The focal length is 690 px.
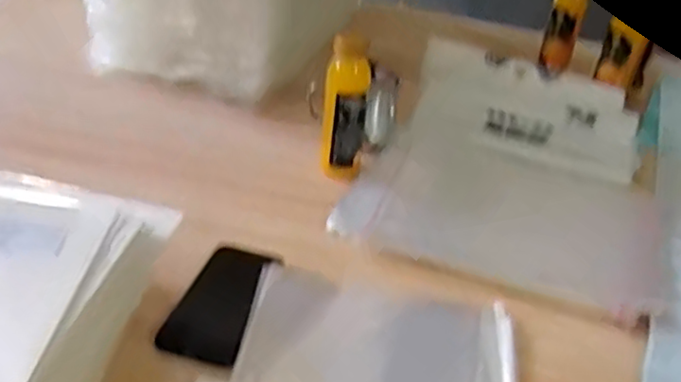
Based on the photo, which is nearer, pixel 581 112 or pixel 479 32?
pixel 581 112

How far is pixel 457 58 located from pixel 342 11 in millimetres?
185

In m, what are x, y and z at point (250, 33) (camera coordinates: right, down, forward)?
(-0.122, -0.212, 0.933)

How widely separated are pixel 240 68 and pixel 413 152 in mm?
266

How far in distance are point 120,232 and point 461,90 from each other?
570 millimetres

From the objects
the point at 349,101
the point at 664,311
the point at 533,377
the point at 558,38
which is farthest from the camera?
the point at 558,38

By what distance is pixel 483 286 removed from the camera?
2.361ft

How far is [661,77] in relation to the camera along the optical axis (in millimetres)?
1067

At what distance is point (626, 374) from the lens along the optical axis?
24.30 inches

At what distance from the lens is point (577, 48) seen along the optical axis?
1.14 metres

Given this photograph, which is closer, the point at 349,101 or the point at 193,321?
the point at 193,321

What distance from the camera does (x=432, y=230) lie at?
784 mm

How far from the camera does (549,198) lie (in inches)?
33.11

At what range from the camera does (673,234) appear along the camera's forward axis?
79.4cm

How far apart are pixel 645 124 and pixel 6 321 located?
2.796 feet

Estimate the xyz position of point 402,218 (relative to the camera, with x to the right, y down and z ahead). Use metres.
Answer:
(0.070, 0.032, 0.786)

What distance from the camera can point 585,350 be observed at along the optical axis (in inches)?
25.19

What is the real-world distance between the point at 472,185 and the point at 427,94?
6.89 inches

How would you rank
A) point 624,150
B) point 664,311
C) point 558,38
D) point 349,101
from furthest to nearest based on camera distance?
point 558,38
point 624,150
point 349,101
point 664,311

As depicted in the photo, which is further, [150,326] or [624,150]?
[624,150]

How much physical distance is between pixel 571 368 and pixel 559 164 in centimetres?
33.6

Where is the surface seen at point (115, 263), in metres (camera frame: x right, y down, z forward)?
(-0.168, 0.054, 0.518)

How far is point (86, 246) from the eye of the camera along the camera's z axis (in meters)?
0.53
